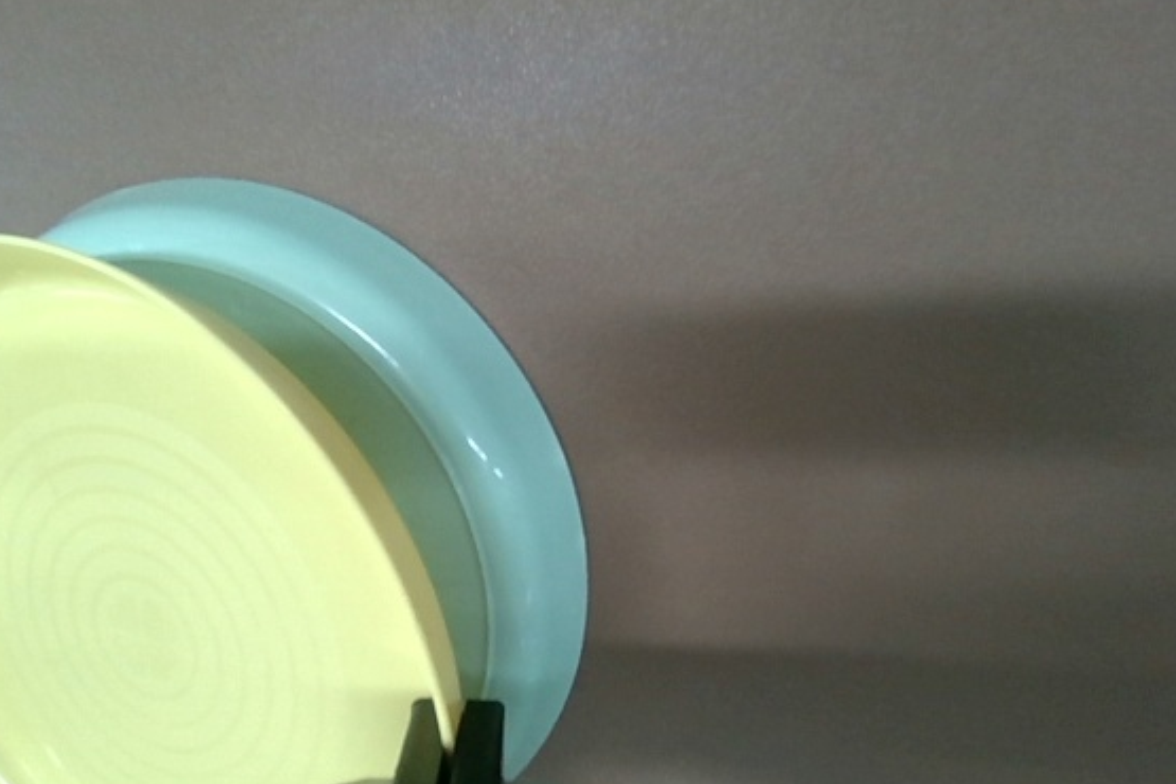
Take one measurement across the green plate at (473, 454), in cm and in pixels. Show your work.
Real size ≈ 14.1 cm
Edges: (180, 181), (581, 647)
Apparent size = √((581 − 180)² + (647 − 181)²) = 615 px
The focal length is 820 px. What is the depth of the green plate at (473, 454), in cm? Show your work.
Depth = focal length × real size / apparent size = 820 × 14.1 / 615 = 18.8 cm
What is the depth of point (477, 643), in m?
0.179
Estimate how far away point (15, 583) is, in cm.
20.9
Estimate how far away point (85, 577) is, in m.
0.201
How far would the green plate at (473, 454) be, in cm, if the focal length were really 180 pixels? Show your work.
Depth = focal length × real size / apparent size = 180 × 14.1 / 615 = 4.1 cm
